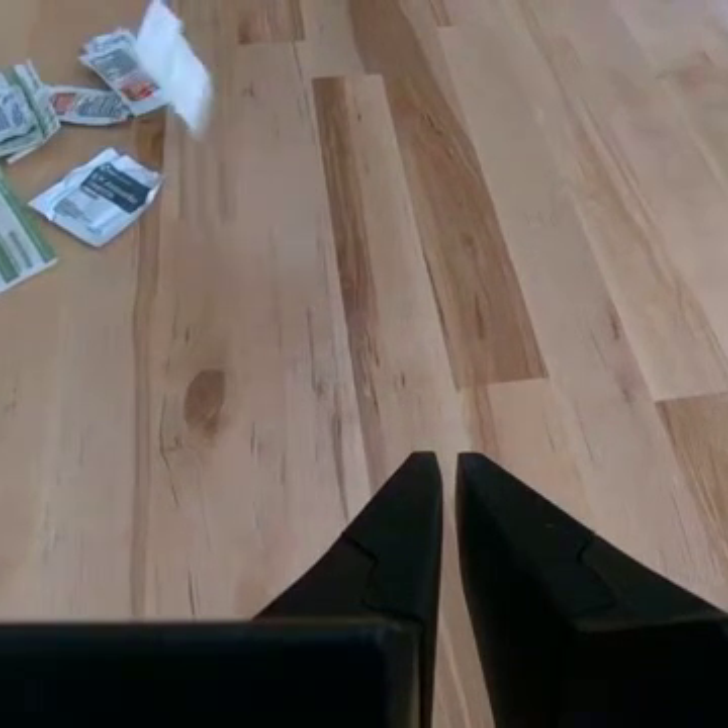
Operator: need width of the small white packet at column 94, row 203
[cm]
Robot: 5.4
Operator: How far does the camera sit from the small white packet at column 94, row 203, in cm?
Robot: 33.8
